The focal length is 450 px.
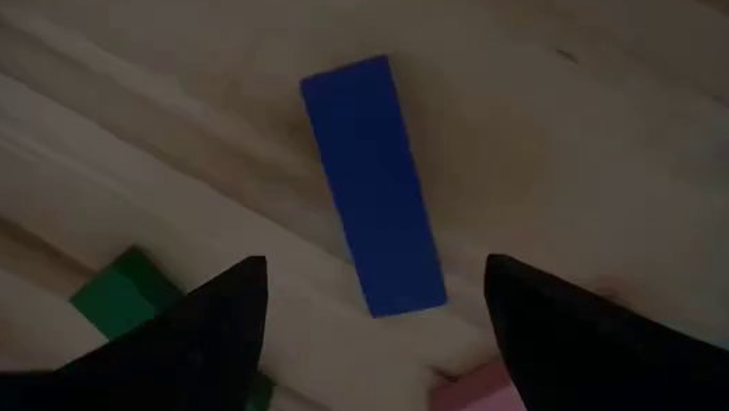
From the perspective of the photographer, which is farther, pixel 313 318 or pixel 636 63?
pixel 313 318

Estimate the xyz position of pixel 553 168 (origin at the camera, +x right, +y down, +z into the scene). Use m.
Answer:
(0.054, -0.011, 0.134)

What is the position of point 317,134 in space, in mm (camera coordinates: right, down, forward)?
(-12, -18, 118)

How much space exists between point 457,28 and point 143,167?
10.1cm

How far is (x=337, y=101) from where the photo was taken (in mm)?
115

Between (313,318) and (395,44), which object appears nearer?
(395,44)

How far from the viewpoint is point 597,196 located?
0.136 m

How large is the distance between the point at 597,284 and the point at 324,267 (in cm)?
8.6

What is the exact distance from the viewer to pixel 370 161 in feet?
0.394

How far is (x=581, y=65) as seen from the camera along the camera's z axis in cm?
12.4

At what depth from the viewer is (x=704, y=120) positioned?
12.9 centimetres

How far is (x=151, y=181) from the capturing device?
0.450ft

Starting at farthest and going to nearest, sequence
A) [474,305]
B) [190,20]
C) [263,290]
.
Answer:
1. [474,305]
2. [190,20]
3. [263,290]

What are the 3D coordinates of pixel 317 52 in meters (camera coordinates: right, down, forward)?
(-0.013, -0.042, 0.123)

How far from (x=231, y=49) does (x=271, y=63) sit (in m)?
0.012

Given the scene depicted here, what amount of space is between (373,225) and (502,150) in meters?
0.043

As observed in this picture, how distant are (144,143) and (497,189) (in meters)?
0.107

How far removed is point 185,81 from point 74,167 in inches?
1.84

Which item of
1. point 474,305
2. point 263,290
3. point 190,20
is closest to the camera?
point 263,290

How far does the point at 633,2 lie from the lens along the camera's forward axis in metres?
0.118

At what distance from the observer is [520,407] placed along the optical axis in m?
0.150

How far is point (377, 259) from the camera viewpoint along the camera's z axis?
13.0 cm

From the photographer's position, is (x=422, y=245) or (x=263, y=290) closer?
(x=263, y=290)
